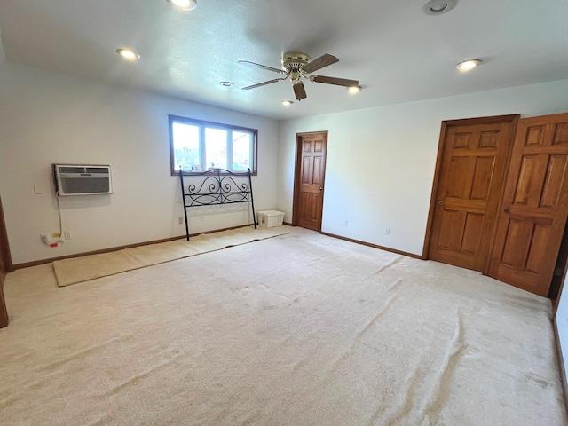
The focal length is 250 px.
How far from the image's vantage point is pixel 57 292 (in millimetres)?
2541

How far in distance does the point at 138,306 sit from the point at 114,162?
232cm

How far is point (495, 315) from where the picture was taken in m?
2.43

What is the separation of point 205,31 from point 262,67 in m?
0.51

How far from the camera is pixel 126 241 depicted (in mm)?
3885

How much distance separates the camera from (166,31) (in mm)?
2014

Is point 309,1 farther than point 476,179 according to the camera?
No

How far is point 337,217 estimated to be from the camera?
493cm

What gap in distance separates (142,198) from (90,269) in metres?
1.30

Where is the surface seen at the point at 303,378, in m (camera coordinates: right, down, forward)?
(0.13, 1.09, 1.64)

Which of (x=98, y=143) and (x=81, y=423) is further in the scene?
(x=98, y=143)

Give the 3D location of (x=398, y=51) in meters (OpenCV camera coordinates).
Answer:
(1.03, -1.44, 2.22)

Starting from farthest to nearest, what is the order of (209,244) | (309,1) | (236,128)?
(236,128) > (209,244) > (309,1)

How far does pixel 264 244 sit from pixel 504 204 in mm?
3403

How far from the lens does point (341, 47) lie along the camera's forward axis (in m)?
2.18

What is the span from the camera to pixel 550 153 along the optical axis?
106 inches

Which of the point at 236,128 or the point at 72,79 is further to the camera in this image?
the point at 236,128

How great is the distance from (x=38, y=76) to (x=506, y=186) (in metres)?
5.77

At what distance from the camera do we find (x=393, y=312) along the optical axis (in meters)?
2.42

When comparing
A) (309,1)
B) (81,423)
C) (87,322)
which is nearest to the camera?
(81,423)

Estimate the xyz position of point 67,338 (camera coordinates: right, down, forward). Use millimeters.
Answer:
(-1663, 966, 1910)

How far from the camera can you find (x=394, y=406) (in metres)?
1.47

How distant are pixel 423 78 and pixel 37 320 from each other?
176 inches
